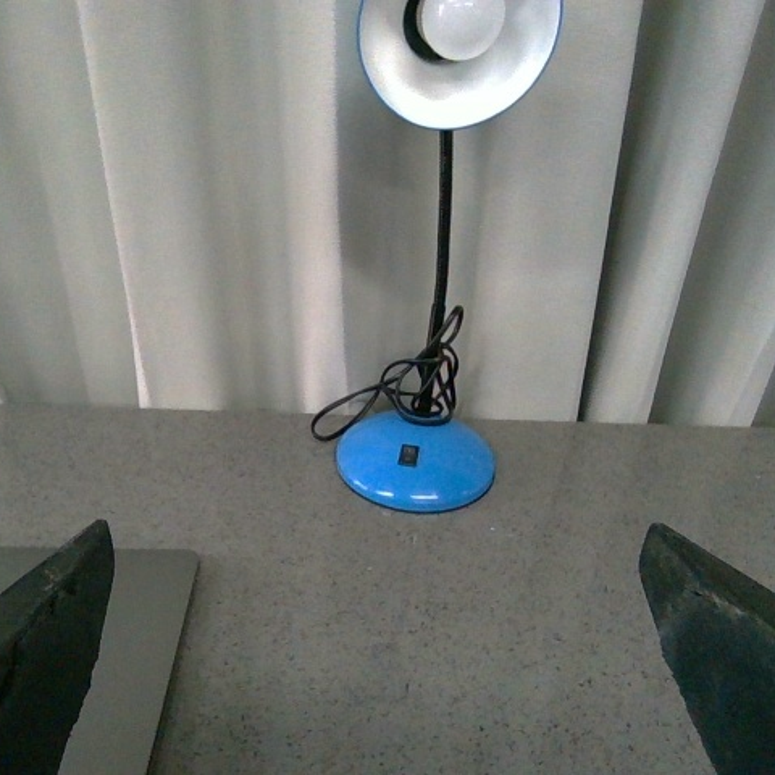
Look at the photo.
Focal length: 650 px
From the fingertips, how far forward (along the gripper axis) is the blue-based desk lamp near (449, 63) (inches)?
Roughly 14.1 inches.

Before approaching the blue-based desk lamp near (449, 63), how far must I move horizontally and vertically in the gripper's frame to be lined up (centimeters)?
7.3 centimeters to the right / 5.0 centimeters up.

